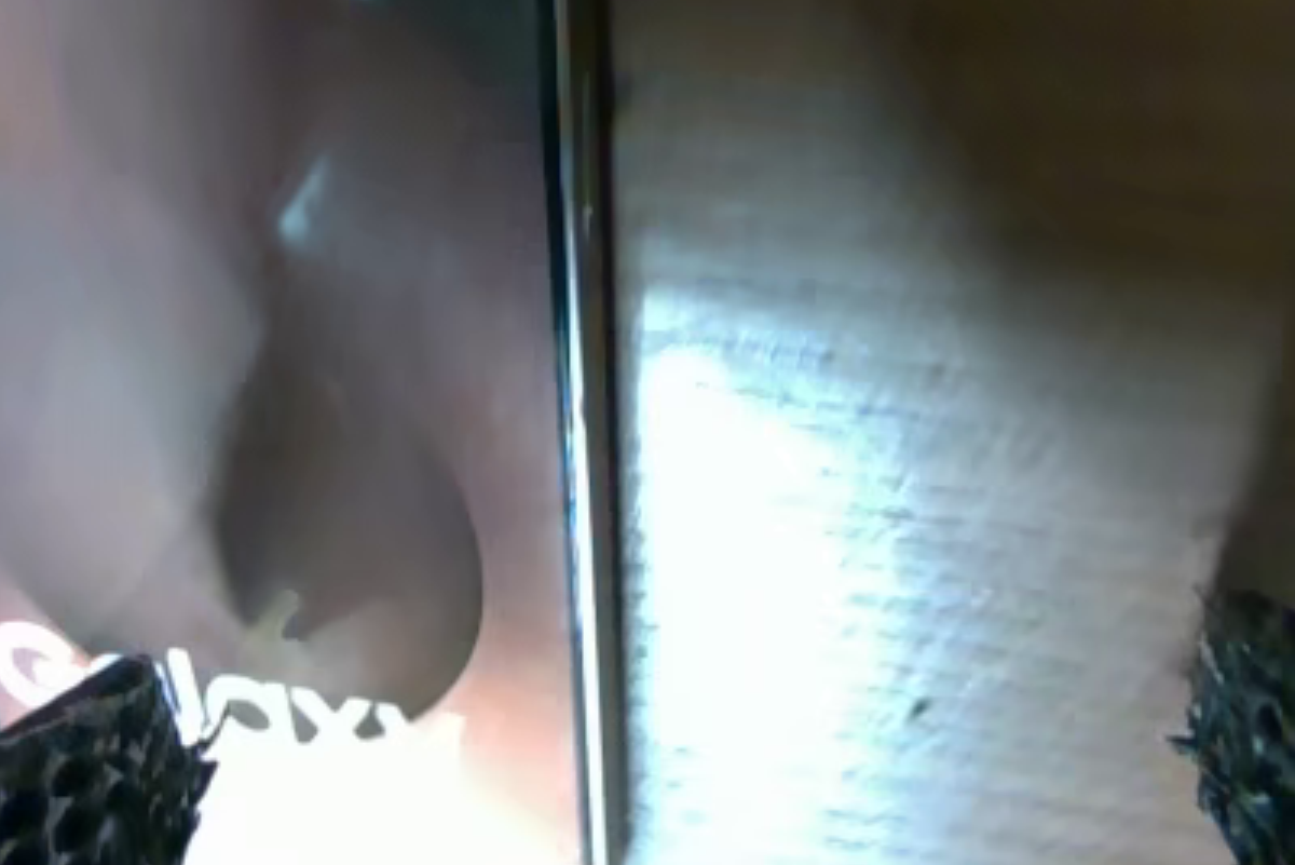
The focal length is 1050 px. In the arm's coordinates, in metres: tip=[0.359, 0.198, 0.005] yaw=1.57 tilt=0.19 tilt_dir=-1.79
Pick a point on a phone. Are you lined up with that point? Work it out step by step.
Phone: pixel (160, 8)
Spot straight below the gripper: (676, 621)
Offset right in the image ≈ -0.045 m
Offset up in the image ≈ 0.061 m
Image right, in the arm's axes = (cos(yaw), sin(yaw)) = (cos(1.57), sin(1.57)) = (0.001, 1.000)
Image up, in the arm's axes = (-sin(yaw), cos(yaw)) = (-1.000, 0.001)
Move = offset right * image right + offset up * image up = -0.045 * (0.001, 1.000) + 0.061 * (-1.000, 0.001) = (-0.061, -0.045) m
Target = tip + move = (0.359, 0.198) + (-0.061, -0.045) = (0.298, 0.153) m
Length of the move = sqrt((-0.061)^2 + (-0.045)^2) = 0.076 m
Lined up (within 0.02 m)? 0.076 >= 0.02, so no
